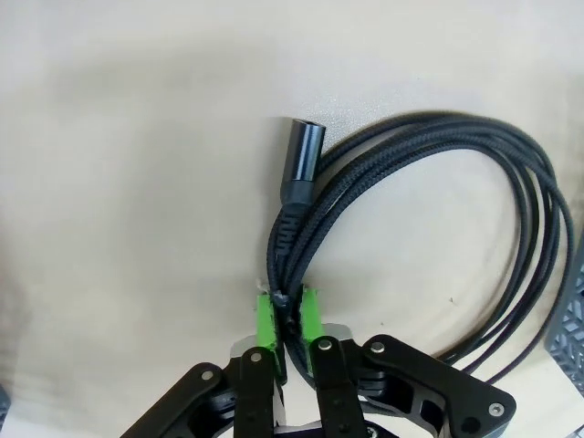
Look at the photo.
Input: Can you tell how far the spot at 215,367 is from the camera?
Output: approx. 0.099 m
Input: how much deeper in the frame is the spot at 160,102 than the spot at 347,391
Output: approx. 0.035 m
Input: At what distance from the camera does the spot at 180,244 appear?
Output: approx. 0.140 m
Input: For the log: distance between the spot at 347,391 and the spot at 160,102?
Output: approx. 0.121 m
